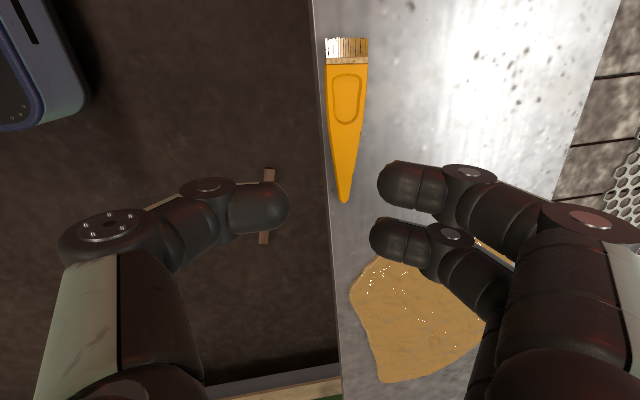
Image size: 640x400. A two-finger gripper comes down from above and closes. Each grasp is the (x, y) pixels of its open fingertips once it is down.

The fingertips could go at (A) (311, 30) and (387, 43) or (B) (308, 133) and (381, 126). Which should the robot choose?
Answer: B

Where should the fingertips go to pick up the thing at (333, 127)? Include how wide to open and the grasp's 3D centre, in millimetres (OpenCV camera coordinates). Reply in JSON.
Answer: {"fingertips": [[313, 130], [374, 127]], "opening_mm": 53, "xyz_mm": [21, -61, 239]}

